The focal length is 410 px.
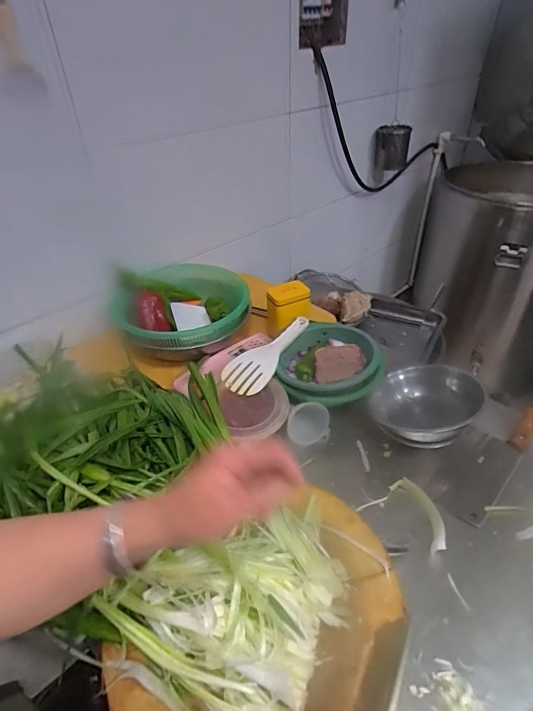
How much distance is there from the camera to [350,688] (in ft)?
1.451

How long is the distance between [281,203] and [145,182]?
436 mm

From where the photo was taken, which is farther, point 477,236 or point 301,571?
point 477,236

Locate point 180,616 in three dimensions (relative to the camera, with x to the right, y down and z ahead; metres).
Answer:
(-0.092, 0.280, 0.442)

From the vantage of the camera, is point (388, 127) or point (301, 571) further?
point (388, 127)

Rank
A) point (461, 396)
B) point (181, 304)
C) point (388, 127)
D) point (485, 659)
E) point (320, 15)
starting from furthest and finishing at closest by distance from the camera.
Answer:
point (388, 127) > point (320, 15) > point (181, 304) > point (461, 396) > point (485, 659)

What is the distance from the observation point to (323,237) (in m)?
1.512

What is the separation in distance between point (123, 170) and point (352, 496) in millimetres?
924

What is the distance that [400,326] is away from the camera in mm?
1303

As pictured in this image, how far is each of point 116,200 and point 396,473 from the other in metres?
0.992

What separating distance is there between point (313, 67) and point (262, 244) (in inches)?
19.38

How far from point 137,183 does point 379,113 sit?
0.836m

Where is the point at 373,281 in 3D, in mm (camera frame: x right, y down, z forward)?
(501, -343, 1918)

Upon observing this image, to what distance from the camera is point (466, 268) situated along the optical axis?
5.523 feet

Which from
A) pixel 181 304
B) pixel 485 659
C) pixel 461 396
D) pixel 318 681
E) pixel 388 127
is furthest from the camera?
pixel 388 127

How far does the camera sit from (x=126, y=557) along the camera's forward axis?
1.051 ft

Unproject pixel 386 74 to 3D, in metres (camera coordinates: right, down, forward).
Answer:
(0.381, -0.889, 1.301)

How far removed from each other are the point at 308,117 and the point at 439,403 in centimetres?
89.7

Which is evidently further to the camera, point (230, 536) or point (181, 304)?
point (181, 304)

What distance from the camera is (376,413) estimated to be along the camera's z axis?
0.805 metres

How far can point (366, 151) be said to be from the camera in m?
1.425

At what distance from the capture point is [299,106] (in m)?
1.139

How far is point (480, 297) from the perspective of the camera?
5.656ft
